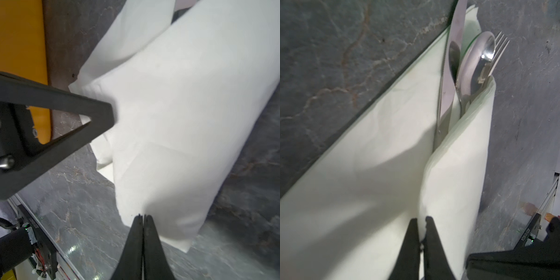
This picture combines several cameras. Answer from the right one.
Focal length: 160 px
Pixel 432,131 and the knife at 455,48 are two inches apart.
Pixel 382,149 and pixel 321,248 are two inches apart.
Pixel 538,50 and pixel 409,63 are nine inches apart.
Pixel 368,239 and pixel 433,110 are three inches apart.
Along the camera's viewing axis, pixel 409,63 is four inches out.
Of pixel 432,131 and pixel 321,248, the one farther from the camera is pixel 432,131.
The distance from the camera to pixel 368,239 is four inches.
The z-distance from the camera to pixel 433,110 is four inches.
